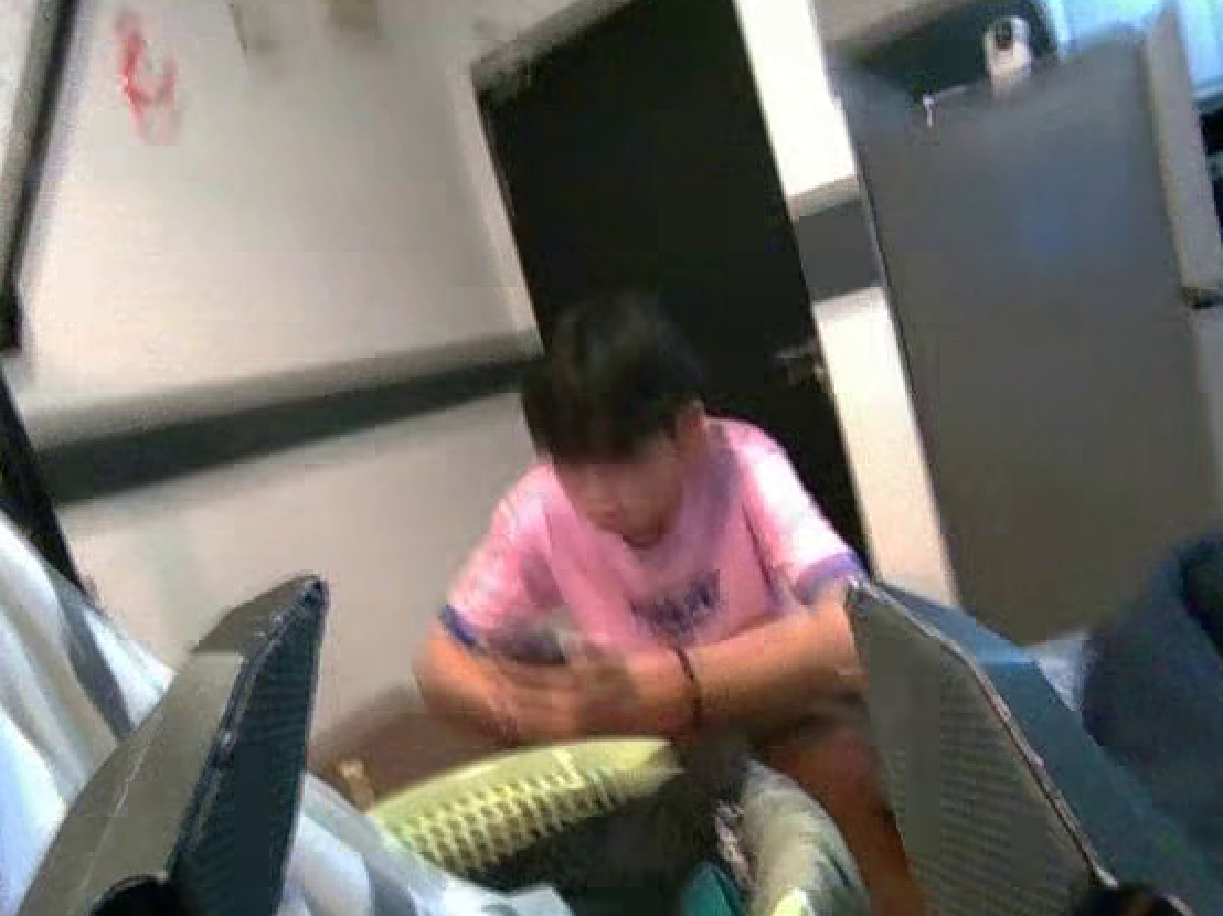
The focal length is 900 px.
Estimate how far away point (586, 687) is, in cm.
76.2
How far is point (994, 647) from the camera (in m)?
0.088
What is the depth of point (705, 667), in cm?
75.9
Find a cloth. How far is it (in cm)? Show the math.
Pixel: (749, 548)
Endpoints: (448, 600), (813, 505)
Size in the image = √((813 - 448)² + (600 - 505)²) = 377 px
Actual size ≈ 40.4 cm
Distance = focal length × actual size / size in the image = 900 × 40.4 / 377 = 96.4 cm
